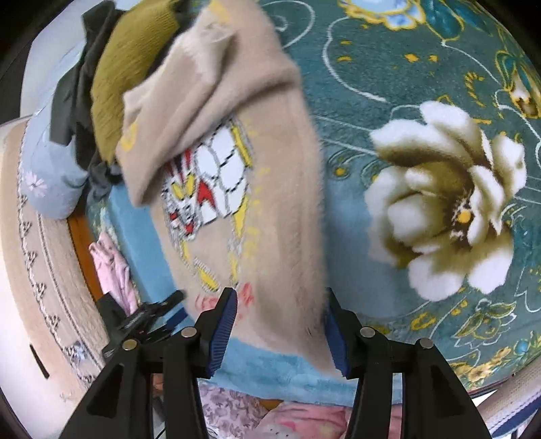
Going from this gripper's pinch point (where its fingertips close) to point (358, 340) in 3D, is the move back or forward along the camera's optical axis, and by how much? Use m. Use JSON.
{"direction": "back", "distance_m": 0.056}

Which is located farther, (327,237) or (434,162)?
(327,237)

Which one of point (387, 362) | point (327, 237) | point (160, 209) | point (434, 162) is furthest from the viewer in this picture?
point (160, 209)

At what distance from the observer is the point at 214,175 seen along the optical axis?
0.210 metres

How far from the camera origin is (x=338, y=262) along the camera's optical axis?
0.571ft

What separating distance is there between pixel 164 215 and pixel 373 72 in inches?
12.61

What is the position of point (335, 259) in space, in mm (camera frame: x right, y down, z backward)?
(53, 21, -175)

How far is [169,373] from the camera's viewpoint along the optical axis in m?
0.052

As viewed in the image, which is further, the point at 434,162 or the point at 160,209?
the point at 160,209

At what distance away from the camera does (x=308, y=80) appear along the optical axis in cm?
13.5

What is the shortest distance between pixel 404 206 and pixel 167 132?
0.810 feet

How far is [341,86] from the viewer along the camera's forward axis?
0.126 meters

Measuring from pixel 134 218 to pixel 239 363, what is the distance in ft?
1.192

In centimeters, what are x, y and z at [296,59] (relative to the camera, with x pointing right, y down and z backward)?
(1.9, -15.2, -13.0)

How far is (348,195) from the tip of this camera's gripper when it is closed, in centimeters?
9.1

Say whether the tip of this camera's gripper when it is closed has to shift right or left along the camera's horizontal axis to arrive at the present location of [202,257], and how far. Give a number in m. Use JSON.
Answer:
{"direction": "left", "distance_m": 0.094}

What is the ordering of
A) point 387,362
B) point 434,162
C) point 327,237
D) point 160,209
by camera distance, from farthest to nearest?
1. point 160,209
2. point 327,237
3. point 434,162
4. point 387,362

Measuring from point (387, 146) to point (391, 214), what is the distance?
0.052 metres

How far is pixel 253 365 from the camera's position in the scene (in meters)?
0.316

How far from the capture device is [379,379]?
48 mm

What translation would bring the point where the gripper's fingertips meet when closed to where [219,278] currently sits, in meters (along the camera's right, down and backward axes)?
(-0.067, 0.016, -0.118)

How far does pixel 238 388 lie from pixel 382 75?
571mm

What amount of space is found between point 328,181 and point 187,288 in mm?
262

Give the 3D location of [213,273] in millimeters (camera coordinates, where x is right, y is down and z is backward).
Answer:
(-76, 47, -254)

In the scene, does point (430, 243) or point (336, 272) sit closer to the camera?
point (430, 243)

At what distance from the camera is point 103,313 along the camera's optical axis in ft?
0.678

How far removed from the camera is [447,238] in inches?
4.70
